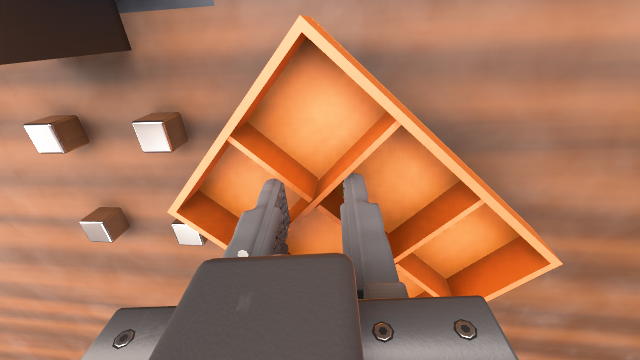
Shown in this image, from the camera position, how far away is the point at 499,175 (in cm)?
18.8

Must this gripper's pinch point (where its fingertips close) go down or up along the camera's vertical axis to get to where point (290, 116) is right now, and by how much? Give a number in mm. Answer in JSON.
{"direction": "up", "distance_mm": 45}

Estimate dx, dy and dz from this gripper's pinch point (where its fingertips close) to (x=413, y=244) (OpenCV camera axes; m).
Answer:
(0.055, 0.027, 0.001)

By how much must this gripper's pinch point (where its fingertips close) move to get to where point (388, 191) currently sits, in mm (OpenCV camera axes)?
(44, -3, 13)

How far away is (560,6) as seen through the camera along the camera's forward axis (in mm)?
141

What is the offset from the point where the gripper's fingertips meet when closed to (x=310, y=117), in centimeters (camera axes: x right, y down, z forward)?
(-0.3, -4.4, -0.4)

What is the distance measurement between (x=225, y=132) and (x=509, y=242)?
18.2 cm

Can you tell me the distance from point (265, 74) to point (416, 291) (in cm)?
18.2

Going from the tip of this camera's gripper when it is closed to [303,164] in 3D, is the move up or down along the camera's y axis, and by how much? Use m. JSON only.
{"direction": "up", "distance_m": 0.019}

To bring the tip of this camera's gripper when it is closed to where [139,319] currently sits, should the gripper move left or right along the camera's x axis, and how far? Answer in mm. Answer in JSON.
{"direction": "left", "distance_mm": 43}

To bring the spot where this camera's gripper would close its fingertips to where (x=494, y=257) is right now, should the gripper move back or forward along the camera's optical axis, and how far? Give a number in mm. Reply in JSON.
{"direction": "forward", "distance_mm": 21}

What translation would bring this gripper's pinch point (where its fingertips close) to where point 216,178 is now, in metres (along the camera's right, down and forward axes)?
(-0.064, -0.011, 0.023)

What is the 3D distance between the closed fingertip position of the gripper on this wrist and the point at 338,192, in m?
0.022

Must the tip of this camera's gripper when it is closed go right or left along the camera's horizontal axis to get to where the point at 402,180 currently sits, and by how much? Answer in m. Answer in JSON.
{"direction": "right", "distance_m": 0.051}

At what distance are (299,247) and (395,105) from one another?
0.123m

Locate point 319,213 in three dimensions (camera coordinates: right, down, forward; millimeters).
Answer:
(0, 22, 185)

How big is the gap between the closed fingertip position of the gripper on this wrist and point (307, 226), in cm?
4.0

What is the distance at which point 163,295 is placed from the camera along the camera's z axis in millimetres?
294

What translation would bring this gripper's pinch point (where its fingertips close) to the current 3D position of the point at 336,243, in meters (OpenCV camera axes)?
(0.014, 0.035, 0.037)

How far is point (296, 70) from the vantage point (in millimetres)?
143
